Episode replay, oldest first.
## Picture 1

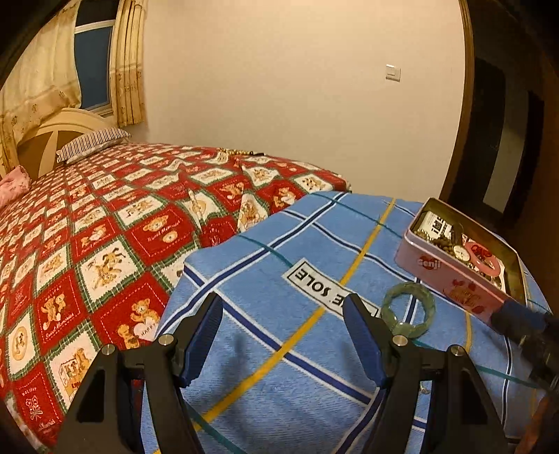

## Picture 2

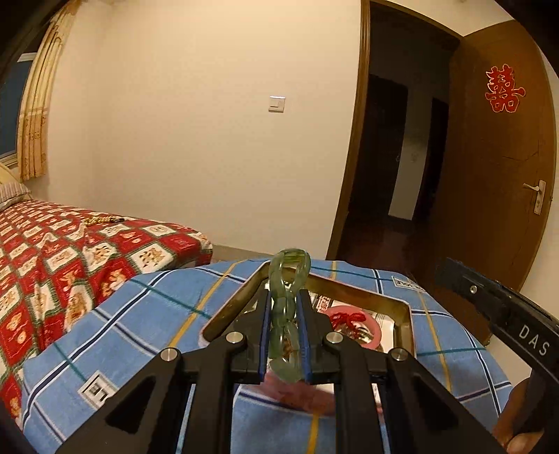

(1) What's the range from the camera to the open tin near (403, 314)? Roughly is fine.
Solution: ~0.2 m.
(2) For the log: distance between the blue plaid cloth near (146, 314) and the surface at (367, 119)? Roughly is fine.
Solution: ~2.9 m.
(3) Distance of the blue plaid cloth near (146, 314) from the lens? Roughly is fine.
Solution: ~0.2 m.
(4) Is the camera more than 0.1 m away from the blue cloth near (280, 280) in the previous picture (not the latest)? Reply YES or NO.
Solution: YES.
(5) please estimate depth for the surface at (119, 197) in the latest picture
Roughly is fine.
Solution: ~1.4 m.
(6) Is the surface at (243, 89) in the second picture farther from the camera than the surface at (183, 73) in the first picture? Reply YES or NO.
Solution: NO.
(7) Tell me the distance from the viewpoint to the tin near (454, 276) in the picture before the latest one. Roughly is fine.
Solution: ~0.2 m.
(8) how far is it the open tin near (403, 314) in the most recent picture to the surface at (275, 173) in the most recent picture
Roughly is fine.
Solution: ~1.1 m.
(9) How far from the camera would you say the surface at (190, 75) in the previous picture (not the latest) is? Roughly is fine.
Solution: ~1.4 m.
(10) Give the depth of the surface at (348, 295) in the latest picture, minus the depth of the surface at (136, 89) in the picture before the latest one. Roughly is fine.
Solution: -0.9 m.
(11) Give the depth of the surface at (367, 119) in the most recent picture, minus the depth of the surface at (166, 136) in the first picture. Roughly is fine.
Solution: 0.5 m.
